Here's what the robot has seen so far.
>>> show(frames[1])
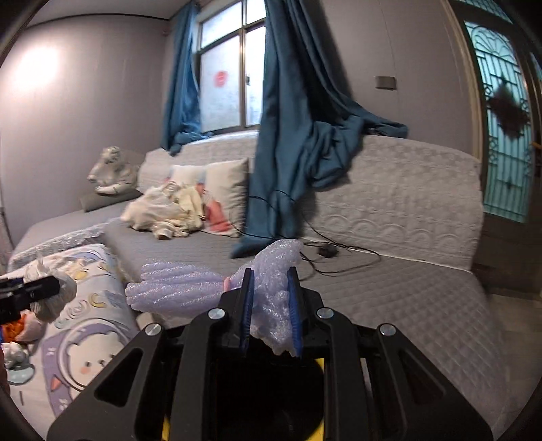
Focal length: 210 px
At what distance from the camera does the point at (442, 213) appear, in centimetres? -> The camera is 57.1 centimeters from the point at (442, 213).
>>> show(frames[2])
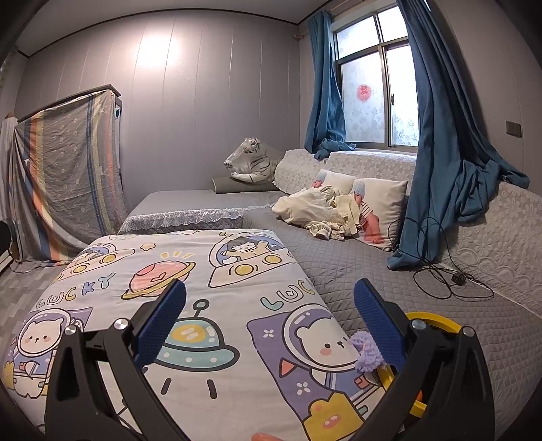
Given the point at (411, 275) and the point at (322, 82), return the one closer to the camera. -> The point at (411, 275) is nearer.
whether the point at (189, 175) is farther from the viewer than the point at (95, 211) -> Yes
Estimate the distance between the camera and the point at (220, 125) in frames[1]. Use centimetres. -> I'd say 183.3 centimeters.
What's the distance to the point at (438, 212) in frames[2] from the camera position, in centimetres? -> Depth: 74.3 centimeters.
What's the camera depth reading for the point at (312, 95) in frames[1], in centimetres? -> The point at (312, 95) in frames[1] sits about 93.3 centimeters away.
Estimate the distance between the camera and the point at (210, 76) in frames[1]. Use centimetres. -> Close to 172.3 centimeters.
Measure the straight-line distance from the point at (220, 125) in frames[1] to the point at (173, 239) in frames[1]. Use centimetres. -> approx 137.6 centimeters
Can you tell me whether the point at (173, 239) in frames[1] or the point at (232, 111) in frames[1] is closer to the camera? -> I'd say the point at (173, 239) in frames[1].
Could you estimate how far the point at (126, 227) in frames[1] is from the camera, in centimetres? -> Roughly 102.4 centimeters from the viewpoint.
